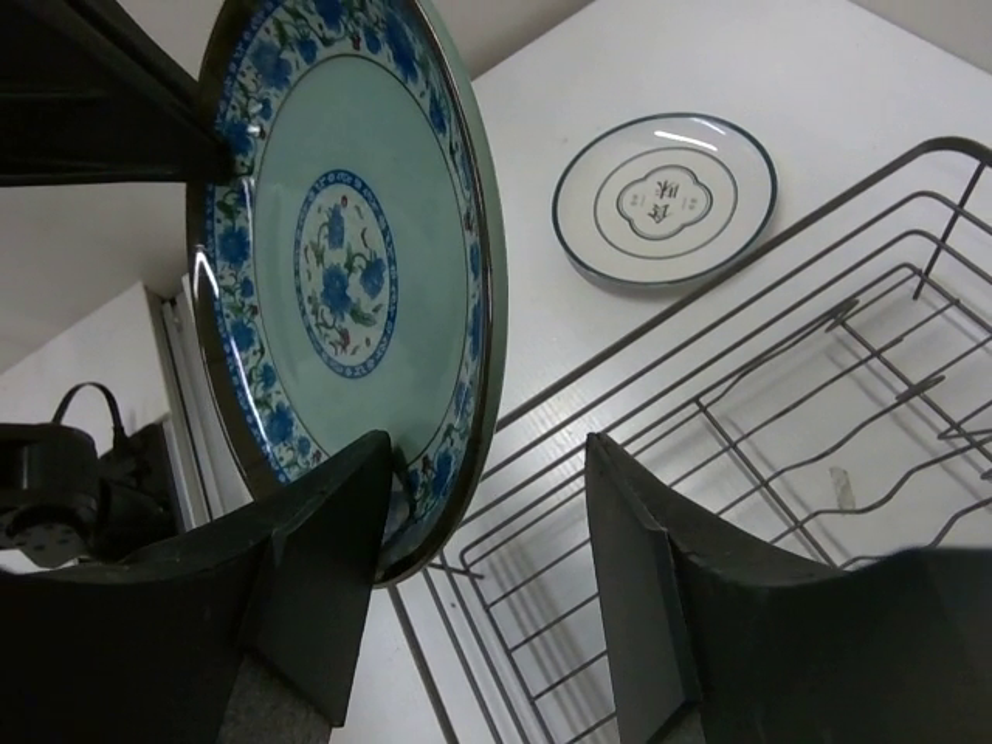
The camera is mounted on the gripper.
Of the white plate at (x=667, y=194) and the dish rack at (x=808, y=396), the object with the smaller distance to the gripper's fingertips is the dish rack.
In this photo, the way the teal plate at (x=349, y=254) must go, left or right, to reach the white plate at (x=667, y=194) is right.
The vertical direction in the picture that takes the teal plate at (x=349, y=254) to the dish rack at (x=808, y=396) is down.
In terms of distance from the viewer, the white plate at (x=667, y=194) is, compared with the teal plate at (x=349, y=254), farther.
